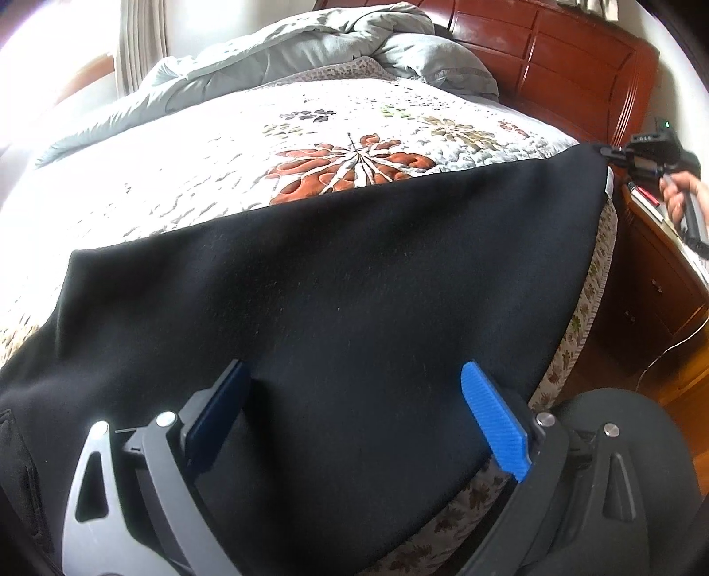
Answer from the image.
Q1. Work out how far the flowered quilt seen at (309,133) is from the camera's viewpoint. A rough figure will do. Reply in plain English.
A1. From where the picture was taken, the flowered quilt seen at (309,133) is about 29 cm away.

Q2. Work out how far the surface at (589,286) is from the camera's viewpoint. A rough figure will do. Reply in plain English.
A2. From where the picture was taken, the surface at (589,286) is about 17 cm away.

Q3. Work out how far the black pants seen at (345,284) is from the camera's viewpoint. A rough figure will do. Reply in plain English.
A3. From where the picture was taken, the black pants seen at (345,284) is about 14 cm away.

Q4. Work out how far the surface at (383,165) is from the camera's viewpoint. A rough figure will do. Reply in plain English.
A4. From where the picture was taken, the surface at (383,165) is about 23 cm away.

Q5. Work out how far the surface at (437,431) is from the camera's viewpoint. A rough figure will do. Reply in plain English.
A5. From where the picture was taken, the surface at (437,431) is about 9 cm away.

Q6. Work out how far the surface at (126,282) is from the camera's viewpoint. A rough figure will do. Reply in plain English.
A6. From where the picture was taken, the surface at (126,282) is about 12 cm away.

